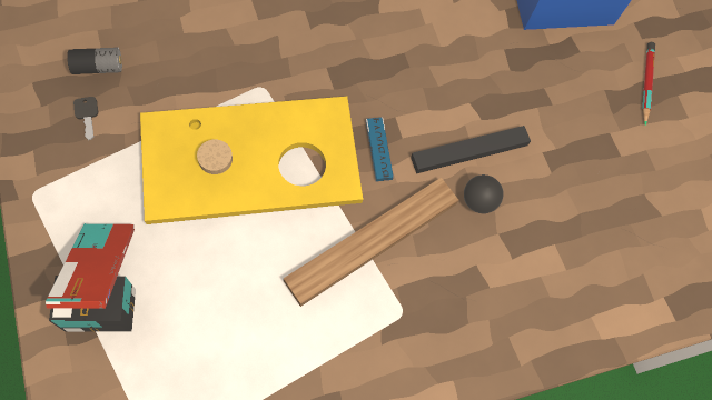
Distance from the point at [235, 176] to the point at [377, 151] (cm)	14.9
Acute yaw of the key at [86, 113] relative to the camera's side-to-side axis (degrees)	77
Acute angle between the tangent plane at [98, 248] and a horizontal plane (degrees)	39
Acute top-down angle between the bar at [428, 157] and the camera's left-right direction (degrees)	17
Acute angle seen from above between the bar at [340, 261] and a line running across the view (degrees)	35
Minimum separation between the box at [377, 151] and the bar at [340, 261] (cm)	2.8
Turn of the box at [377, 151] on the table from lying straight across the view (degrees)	82
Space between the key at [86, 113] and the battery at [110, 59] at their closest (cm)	2.5
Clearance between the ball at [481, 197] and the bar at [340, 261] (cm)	0.5
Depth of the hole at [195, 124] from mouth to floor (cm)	0.7
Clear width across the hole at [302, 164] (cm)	4.9
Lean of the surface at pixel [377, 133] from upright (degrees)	90
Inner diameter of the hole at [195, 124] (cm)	1.2
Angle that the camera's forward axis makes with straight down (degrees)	22
